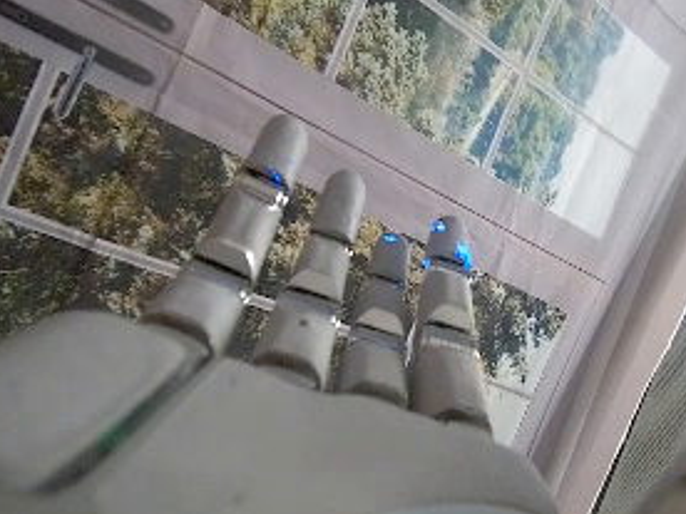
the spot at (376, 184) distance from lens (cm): 58.8
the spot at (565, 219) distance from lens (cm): 65.6
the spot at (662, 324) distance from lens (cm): 69.3
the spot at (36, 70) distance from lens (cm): 50.0
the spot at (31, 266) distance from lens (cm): 52.7
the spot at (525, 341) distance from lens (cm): 67.6
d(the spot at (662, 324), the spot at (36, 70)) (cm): 73.2
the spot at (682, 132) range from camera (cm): 67.7
